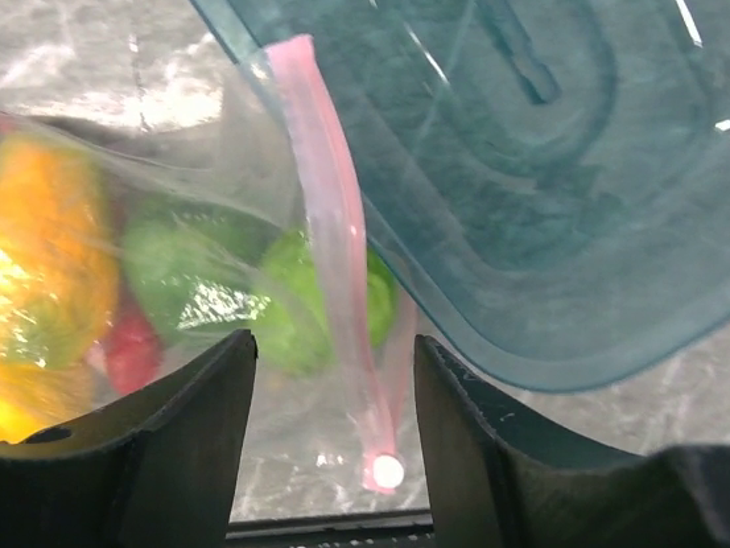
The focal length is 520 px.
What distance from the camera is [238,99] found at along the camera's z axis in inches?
11.49

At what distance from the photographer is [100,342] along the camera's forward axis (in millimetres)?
247

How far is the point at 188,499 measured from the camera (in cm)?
9.1

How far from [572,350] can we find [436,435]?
0.26m

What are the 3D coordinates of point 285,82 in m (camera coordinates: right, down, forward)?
(-0.029, -0.069, 0.187)

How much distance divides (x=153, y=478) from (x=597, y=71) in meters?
0.32

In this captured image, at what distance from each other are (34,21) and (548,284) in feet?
1.09

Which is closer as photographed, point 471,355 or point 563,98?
point 471,355

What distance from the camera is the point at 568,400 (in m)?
0.35

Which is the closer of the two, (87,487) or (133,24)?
(87,487)

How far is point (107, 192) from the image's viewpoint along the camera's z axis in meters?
0.25

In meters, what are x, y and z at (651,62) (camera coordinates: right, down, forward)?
(0.167, -0.123, 0.304)

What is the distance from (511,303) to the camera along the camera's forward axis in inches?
13.04

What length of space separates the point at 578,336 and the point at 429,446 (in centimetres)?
25.3

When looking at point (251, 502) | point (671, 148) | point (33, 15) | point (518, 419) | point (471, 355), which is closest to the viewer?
point (518, 419)

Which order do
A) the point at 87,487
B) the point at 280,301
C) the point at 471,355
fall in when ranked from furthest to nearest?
the point at 471,355 > the point at 280,301 > the point at 87,487

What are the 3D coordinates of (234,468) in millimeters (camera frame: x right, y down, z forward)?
(-32, 48, 125)

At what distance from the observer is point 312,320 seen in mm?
230

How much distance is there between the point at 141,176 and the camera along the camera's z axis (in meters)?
0.30

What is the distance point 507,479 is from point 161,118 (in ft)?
0.94

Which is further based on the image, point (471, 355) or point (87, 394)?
point (87, 394)

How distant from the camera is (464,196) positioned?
0.31 metres

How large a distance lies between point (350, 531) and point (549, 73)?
12.89 inches
